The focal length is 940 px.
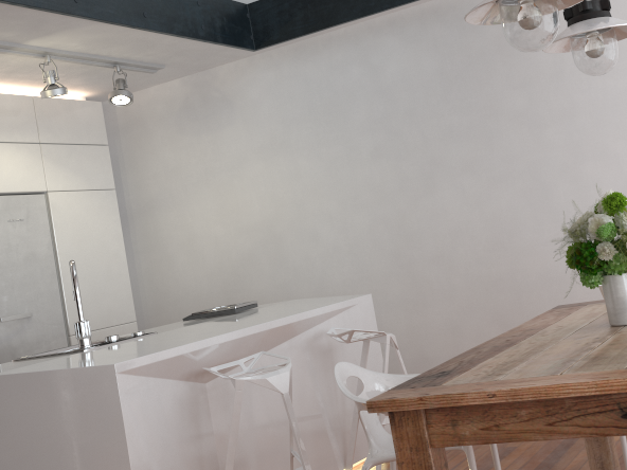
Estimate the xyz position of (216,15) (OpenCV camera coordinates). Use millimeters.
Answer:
(-590, -1337, 5658)

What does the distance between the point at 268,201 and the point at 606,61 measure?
3.13 m

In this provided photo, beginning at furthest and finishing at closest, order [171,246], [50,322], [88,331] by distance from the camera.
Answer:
[171,246], [50,322], [88,331]

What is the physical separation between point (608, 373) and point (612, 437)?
1.90m

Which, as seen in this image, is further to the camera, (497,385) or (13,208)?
(13,208)

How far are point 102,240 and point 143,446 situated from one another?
2.95 m

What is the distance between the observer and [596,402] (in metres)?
2.23

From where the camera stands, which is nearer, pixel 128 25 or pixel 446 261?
pixel 128 25

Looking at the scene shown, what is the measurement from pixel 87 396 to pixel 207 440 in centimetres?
70

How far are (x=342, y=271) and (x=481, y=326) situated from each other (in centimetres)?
95

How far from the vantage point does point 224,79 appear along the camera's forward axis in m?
6.28

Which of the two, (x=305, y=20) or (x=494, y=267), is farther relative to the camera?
(x=305, y=20)

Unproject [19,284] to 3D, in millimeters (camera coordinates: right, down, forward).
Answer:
(-1748, 291, 5622)

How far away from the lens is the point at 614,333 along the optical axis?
2929 mm

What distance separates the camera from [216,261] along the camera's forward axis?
6398 millimetres

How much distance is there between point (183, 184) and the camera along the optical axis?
21.3 feet

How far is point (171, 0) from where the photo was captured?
5279 millimetres

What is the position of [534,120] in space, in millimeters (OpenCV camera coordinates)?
(1245, -649, 5261)

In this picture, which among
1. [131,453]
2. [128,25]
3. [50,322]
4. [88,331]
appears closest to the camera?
[131,453]

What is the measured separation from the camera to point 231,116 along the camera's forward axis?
6266 millimetres

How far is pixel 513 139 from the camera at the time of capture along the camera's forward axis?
5.33 m

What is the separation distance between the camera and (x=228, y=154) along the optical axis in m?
6.30

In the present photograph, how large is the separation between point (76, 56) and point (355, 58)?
5.50 feet
